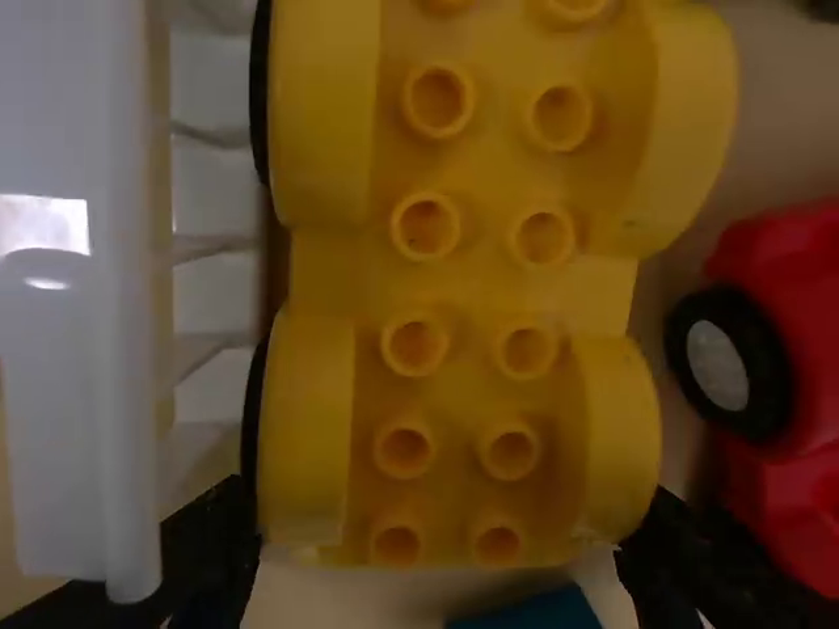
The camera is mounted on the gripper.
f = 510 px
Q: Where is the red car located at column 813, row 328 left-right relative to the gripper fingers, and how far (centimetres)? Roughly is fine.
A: right by 6 cm
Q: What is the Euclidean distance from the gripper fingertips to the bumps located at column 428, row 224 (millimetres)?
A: 54 mm
